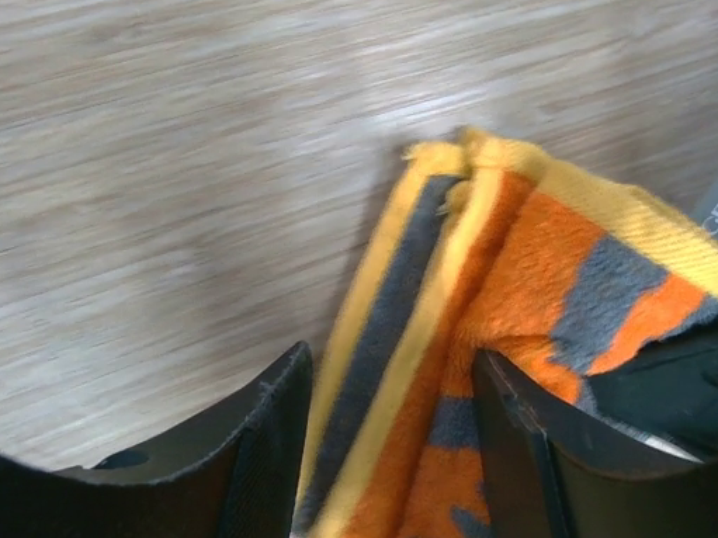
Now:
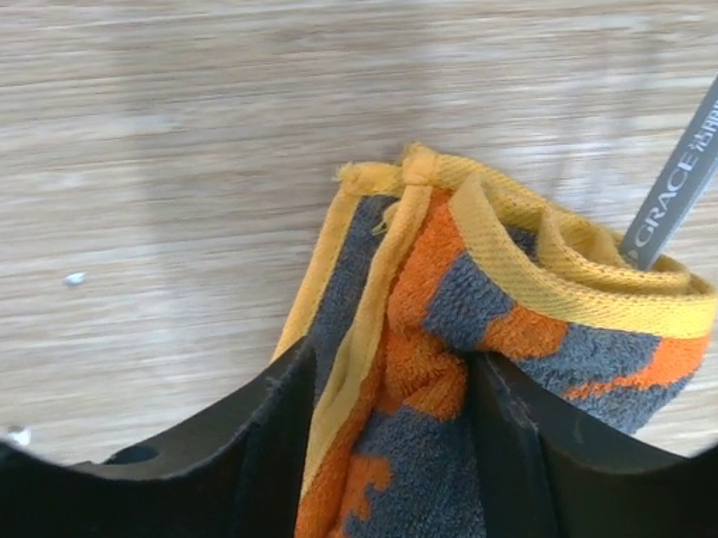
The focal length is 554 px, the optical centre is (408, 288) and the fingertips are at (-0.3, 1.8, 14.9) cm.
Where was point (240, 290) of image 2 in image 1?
[123, 332]
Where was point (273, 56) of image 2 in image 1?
[90, 61]
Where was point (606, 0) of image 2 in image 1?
out of view
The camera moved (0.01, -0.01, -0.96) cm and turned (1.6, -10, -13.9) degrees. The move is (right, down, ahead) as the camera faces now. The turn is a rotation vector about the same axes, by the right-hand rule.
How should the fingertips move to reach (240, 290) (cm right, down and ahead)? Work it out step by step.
In image 1: (123, 332)
Lens distortion: small
With the camera's turn undone = (123, 332) rotated by (-1.6, 10, 13.9) degrees = (231, 290)
Shift in x = 231 − 240 = -9 px, too small to triangulate
Depth by eye ≈ 15.6 cm
Right of the camera = (x − centre x) × depth ÷ focal length = (240 − 408) × 15.6 ÷ 554 = -4.7 cm
Down from the camera = (y − centre y) × depth ÷ focal length = (290 − 288) × 15.6 ÷ 554 = 0.1 cm
From the fingertips = (right, down, depth) − fingertips = (-4.7, 0.1, 15.6) − (-0.3, 1.8, 14.9) = (-4.4, -1.7, 0.7) cm
Between the fingers? no
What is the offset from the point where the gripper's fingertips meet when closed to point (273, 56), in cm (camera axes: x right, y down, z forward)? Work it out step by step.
In image 1: (90, 61)
Lens distortion: small, but the parallax is too slight for a reliable depth
Depth by eye ≈ 14.2 cm
Right of the camera = (x − centre x) × depth ÷ focal length = (273 − 408) × 14.2 ÷ 554 = -3.5 cm
Down from the camera = (y − centre y) × depth ÷ focal length = (56 − 288) × 14.2 ÷ 554 = -5.9 cm
From the fingertips = (right, down, depth) − fingertips = (-3.5, -5.9, 14.2) − (-0.3, 1.8, 14.9) = (-3.2, -7.7, -0.7) cm
Between the fingers? no
